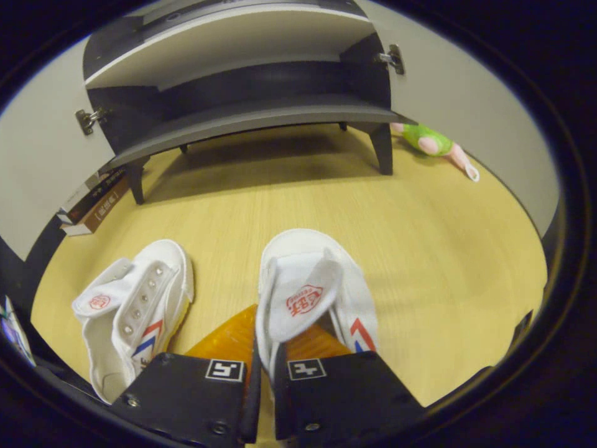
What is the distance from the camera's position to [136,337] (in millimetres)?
76

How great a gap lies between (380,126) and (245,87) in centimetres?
34.9

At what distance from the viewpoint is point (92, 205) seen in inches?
10.02

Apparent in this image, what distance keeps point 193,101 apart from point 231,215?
0.413m

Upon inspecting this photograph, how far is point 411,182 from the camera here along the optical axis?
0.295m

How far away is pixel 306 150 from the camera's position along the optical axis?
1.274ft

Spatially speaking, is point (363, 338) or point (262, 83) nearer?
point (363, 338)

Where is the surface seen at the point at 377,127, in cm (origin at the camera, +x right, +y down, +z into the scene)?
(12.8, -16.5, 25.6)

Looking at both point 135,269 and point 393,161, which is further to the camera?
point 393,161

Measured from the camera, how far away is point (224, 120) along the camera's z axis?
0.223 m

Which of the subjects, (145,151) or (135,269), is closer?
(135,269)

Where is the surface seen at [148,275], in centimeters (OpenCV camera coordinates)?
(-11.3, 4.5, 11.7)

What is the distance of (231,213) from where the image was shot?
262mm

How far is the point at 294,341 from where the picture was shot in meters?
0.095

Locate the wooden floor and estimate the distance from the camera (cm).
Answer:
[422,248], 20.0 cm

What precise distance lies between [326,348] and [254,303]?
0.323ft

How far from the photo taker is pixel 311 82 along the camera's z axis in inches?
14.68

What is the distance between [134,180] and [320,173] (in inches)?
13.07
